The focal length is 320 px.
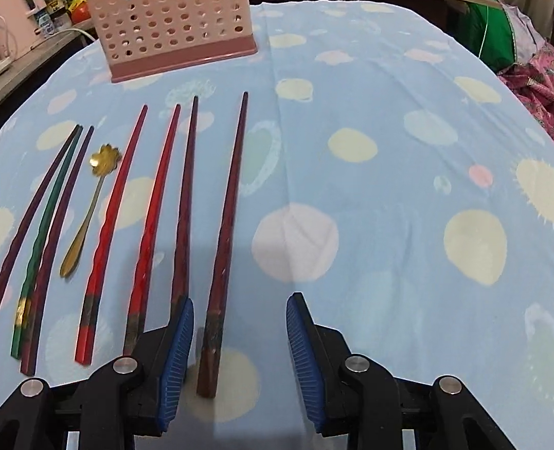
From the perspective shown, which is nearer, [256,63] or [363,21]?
[256,63]

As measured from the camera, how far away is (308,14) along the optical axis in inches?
17.12

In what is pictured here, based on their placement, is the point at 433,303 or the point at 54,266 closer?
the point at 433,303

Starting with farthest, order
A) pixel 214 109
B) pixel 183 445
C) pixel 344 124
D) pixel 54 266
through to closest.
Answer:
pixel 214 109
pixel 344 124
pixel 54 266
pixel 183 445

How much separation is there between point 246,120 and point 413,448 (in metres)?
0.239

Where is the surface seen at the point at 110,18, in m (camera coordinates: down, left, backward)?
(-0.238, 0.181, -0.271)

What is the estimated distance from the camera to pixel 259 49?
1.116 ft

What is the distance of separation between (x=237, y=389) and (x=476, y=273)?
13.4 centimetres

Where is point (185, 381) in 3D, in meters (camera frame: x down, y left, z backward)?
(0.070, 0.039, -0.125)

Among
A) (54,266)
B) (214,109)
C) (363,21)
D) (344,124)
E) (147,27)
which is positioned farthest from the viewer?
(363,21)

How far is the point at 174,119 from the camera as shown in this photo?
253 mm

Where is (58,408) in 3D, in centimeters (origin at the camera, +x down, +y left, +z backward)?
(4.8, 5.4, -5.7)

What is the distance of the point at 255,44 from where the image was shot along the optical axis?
34.1 centimetres

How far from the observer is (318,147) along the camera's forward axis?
21.4 centimetres

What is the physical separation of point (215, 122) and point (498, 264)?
0.225m

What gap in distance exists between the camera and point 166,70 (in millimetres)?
327

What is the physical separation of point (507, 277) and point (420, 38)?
35.7 cm

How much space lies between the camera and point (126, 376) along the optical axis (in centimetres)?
6.7

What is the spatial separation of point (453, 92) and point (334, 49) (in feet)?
0.475

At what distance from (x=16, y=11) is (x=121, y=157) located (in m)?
0.765

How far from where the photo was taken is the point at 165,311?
5.82 inches

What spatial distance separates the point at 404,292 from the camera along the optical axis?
145 mm

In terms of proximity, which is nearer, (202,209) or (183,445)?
(183,445)
